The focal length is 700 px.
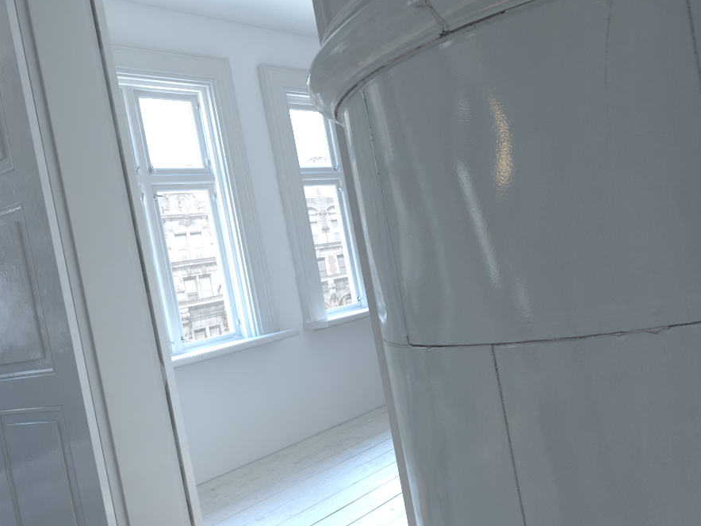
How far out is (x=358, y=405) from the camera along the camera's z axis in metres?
5.11

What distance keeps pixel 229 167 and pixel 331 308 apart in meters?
1.32

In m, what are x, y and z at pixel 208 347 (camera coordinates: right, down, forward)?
(-0.85, 0.51, 4.25)

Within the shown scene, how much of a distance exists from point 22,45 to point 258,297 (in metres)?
2.30

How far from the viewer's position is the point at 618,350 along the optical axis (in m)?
0.64

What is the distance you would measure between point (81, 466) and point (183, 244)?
2013mm

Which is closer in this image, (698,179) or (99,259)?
(698,179)

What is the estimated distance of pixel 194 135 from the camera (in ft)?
14.7

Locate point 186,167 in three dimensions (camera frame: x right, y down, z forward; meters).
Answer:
(-1.01, -0.59, 4.39)

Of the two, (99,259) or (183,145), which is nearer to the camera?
(99,259)

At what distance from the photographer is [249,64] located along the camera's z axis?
15.7ft

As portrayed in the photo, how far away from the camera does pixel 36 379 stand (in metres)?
2.54

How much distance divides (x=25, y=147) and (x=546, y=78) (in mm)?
2214

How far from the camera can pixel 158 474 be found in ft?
8.45

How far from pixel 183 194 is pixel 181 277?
51 cm

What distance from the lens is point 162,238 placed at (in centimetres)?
415

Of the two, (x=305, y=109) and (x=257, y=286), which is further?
(x=305, y=109)

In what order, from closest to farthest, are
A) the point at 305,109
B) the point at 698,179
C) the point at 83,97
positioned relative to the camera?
the point at 698,179 < the point at 83,97 < the point at 305,109

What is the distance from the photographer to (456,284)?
2.43 ft

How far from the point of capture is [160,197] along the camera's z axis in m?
4.14

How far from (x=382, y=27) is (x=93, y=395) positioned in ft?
6.85

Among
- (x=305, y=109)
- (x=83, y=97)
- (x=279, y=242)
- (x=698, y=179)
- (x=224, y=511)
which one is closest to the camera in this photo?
(x=698, y=179)

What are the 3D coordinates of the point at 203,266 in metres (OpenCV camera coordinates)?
(-0.91, 0.02, 4.37)
